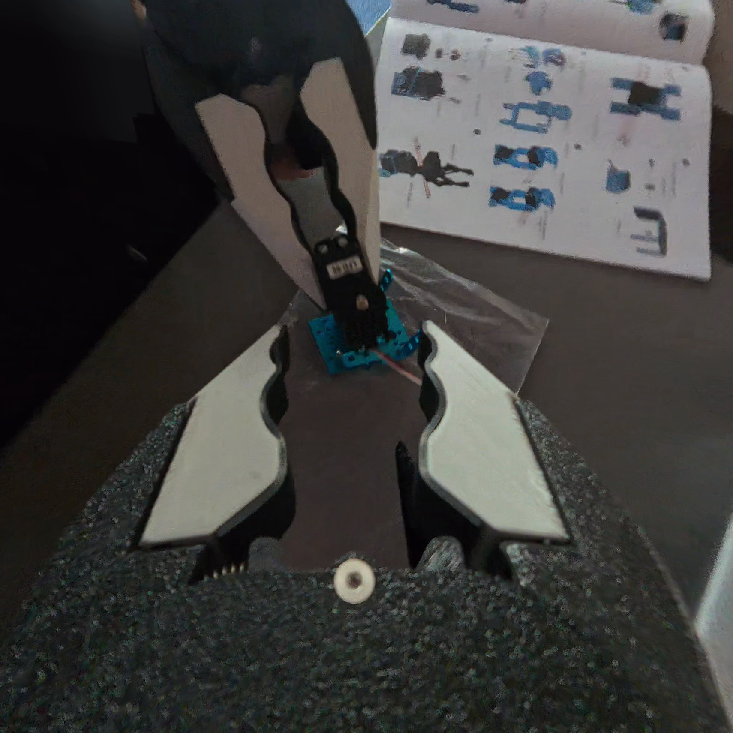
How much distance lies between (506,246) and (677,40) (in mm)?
262

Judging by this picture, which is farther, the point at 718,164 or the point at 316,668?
the point at 718,164

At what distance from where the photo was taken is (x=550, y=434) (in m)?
0.08

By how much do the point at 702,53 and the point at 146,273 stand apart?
0.52m

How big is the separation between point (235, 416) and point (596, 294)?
0.29m

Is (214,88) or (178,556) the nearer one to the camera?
(178,556)

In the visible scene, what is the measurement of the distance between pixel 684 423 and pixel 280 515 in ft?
0.99

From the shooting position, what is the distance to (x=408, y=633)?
47mm

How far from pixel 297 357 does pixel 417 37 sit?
31.0cm

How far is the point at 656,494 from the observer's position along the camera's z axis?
0.24 meters

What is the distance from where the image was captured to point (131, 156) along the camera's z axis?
224 millimetres

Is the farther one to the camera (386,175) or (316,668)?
(386,175)

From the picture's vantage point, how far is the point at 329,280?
15.4 cm

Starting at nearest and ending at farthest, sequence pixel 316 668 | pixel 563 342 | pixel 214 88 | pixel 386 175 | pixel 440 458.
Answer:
pixel 316 668, pixel 440 458, pixel 214 88, pixel 563 342, pixel 386 175

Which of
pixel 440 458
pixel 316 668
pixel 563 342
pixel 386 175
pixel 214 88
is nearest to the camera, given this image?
pixel 316 668

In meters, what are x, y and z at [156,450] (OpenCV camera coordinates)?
(-0.047, 0.019, 0.077)

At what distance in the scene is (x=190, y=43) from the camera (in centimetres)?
13.6

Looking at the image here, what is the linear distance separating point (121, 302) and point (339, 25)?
22.1 centimetres

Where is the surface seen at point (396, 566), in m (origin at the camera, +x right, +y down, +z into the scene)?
(0.019, 0.127, 0.222)

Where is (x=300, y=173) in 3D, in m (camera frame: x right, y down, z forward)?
(-0.042, -0.123, 0.216)

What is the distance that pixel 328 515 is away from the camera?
0.742 ft

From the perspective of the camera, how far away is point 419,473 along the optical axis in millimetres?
75

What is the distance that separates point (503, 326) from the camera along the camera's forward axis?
0.851 feet
